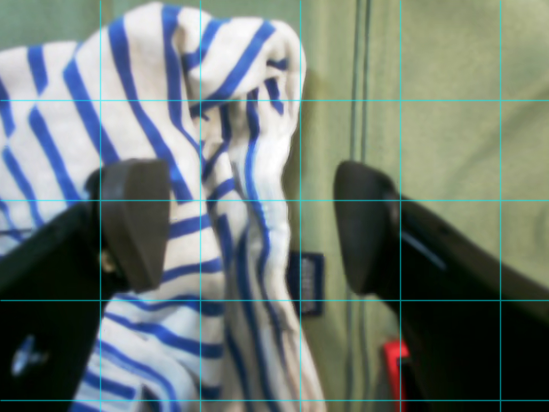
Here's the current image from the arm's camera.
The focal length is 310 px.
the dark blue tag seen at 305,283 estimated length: 3cm
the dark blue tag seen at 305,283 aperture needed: 2cm
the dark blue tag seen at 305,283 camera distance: 15cm
